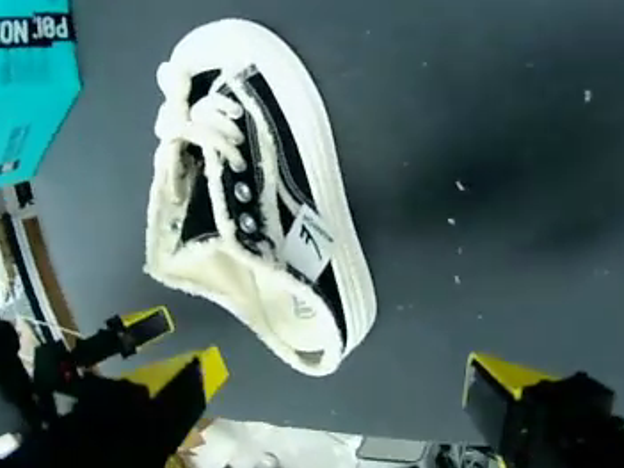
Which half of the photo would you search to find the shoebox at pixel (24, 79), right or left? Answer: left
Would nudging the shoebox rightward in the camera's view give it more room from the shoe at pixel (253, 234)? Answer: no
